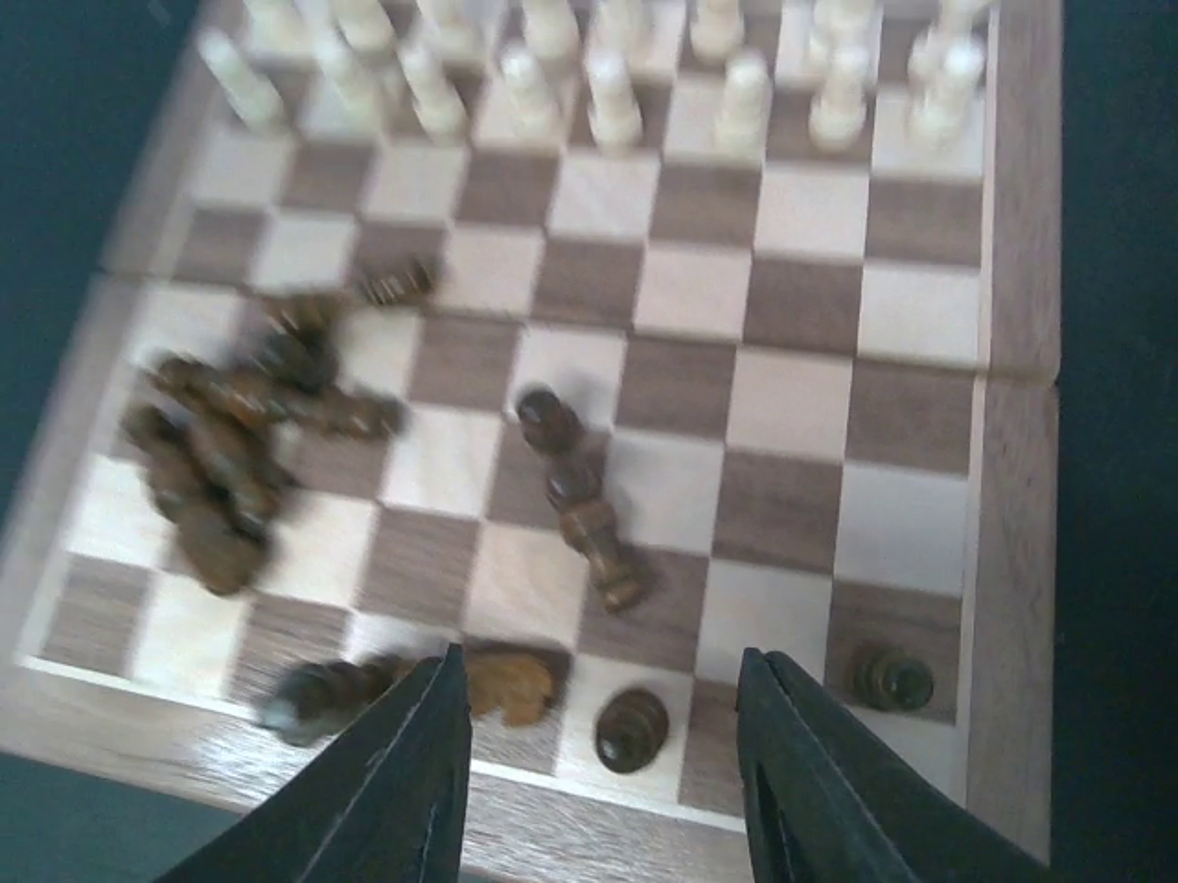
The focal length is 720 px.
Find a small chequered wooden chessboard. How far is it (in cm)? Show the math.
Location: (762, 330)
Endpoints: (117, 375), (980, 430)
Apparent size = √((980 − 117)² + (430 − 375)²) = 865 px
True size ≈ 25.2 cm
Distance from the camera = focal length × true size ÷ apparent size = 720 × 25.2 ÷ 865 = 21.0 cm
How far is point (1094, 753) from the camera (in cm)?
18.3
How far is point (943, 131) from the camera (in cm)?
20.3
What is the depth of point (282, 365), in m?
0.190
